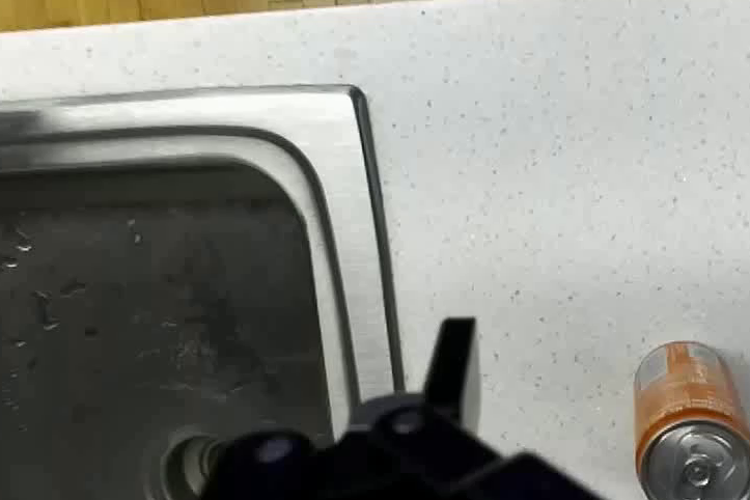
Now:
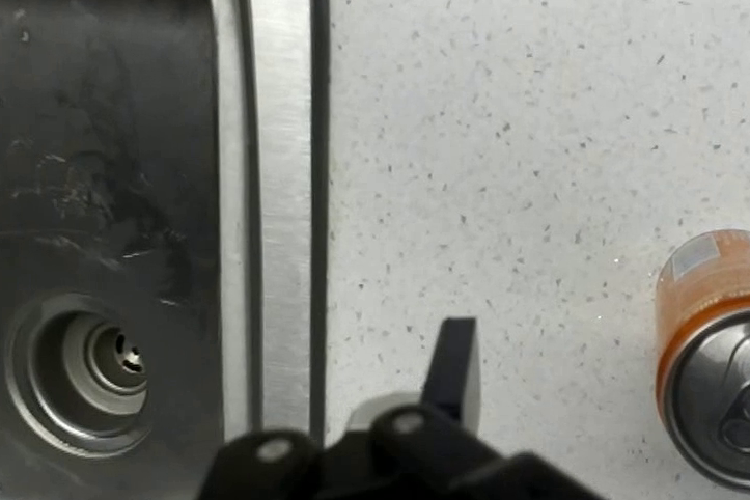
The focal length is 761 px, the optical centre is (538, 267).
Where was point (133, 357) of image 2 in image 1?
hidden
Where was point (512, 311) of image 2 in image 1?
[539, 413]
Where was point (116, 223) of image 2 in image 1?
[222, 367]
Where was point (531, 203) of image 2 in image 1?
[541, 339]
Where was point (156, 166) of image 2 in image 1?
[248, 321]
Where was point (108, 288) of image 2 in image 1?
[220, 417]
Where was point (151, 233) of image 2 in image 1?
[250, 371]
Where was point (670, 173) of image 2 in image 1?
[631, 309]
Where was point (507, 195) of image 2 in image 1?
[524, 336]
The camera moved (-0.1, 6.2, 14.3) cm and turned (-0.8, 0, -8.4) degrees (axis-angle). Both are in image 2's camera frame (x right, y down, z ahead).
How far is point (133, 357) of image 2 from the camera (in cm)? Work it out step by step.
Same point in image 1: hidden, so can't triangulate
Depth ≈ 55.4 cm
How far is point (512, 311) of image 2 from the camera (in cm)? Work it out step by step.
Same point in image 1: (539, 413)
Lens distortion: small
Corrected for the turn = (539, 413) rotated by (0.8, 0, 8.4) degrees = (518, 401)
Parallax in y = 401 − 311 = 90 px
Pixels from centre = 401 − 267 = 134 px
Depth = (focal length × move down − pixels from centre × move ahead) / parallax = (761 × 6.2 − 134 × 14.3) / 90 = (4718.2 − 1916.2) / 90 = 2802 / 90 = 31.1 cm
